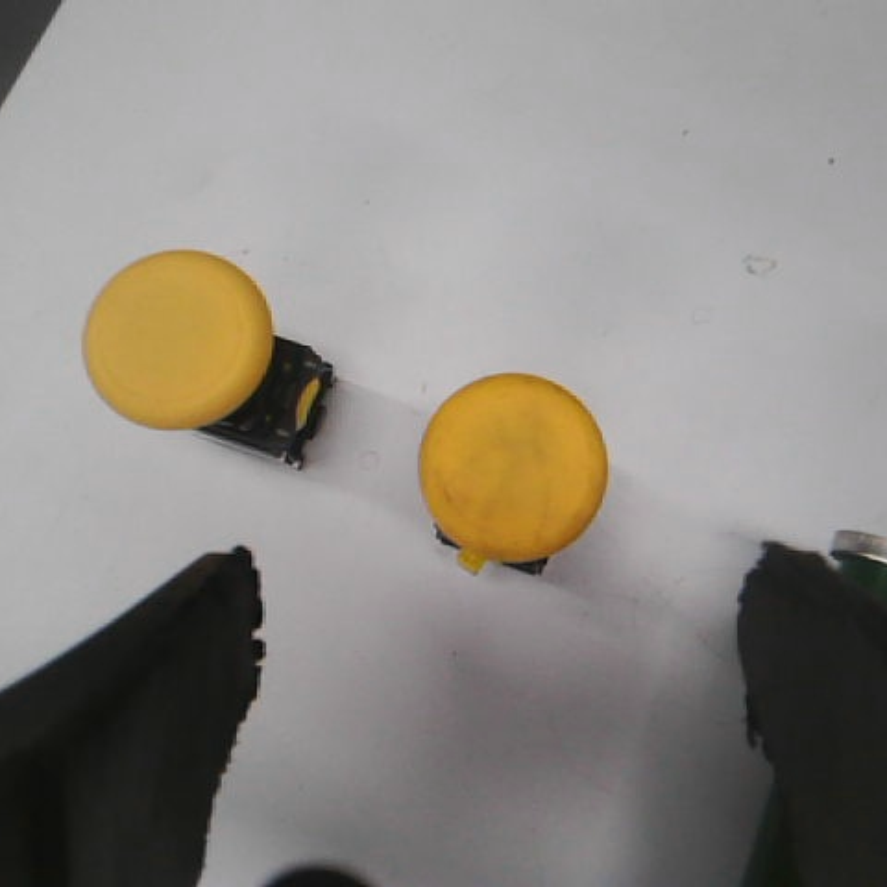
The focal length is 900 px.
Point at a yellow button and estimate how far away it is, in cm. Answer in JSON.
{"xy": [180, 328], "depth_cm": 18.7}
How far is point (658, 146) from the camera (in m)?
0.280
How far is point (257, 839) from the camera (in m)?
0.234
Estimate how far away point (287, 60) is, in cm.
28.7
